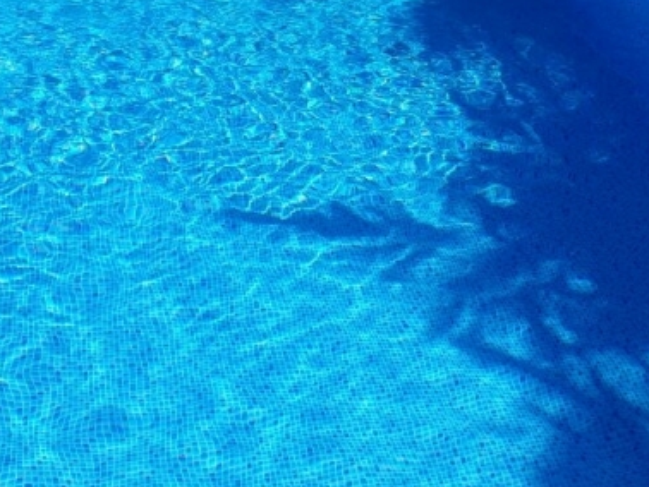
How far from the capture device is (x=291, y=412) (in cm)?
307

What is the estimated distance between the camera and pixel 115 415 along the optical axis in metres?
3.02

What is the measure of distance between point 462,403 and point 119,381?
3.50 ft

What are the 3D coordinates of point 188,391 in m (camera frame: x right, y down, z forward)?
(-0.42, 0.45, 3.12)

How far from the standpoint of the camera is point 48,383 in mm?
3111

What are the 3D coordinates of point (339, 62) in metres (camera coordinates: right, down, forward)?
(0.08, -0.94, 5.17)

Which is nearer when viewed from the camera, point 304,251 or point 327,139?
point 304,251

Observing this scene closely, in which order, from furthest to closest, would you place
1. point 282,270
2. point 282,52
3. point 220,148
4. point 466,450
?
point 282,52, point 220,148, point 282,270, point 466,450

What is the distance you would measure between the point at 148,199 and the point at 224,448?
1.35 metres

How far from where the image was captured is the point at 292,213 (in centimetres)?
397

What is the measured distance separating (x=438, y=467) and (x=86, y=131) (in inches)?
89.7

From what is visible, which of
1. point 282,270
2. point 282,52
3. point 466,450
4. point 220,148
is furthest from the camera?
point 282,52

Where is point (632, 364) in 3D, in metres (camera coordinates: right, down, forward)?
(1.05, 0.41, 3.35)

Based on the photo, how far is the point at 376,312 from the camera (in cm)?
349

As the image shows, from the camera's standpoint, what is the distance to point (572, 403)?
10.4ft

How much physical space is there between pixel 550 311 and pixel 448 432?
77 centimetres

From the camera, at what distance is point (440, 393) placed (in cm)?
316

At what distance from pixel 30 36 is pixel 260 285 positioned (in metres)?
2.30

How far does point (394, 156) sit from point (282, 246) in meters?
0.88

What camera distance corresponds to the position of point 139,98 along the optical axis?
466 cm

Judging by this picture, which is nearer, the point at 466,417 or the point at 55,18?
the point at 466,417

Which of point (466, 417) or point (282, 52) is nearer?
point (466, 417)

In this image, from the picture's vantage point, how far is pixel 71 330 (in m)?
3.31
